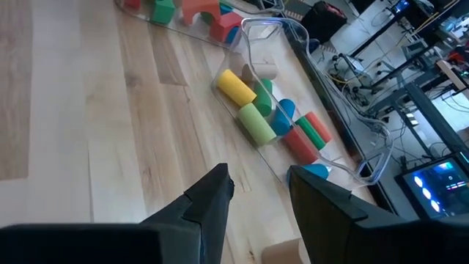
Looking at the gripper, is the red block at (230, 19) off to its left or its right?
left

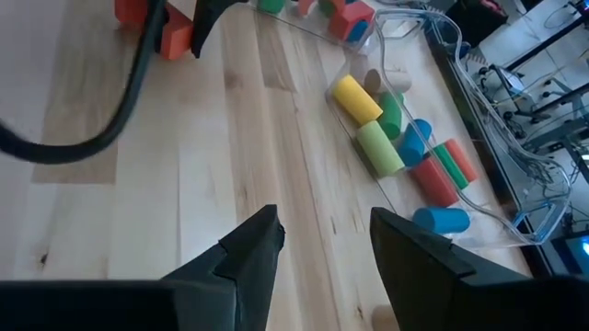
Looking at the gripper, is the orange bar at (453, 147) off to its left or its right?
right

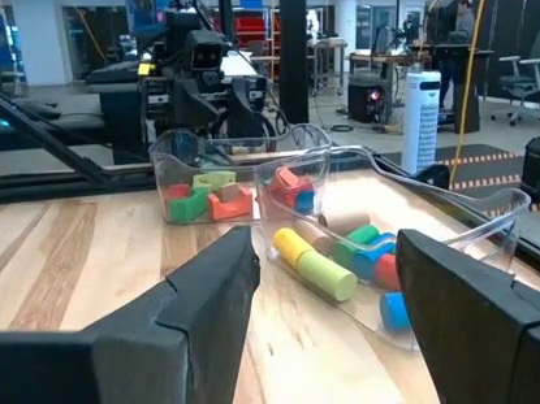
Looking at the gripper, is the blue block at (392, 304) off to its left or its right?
right

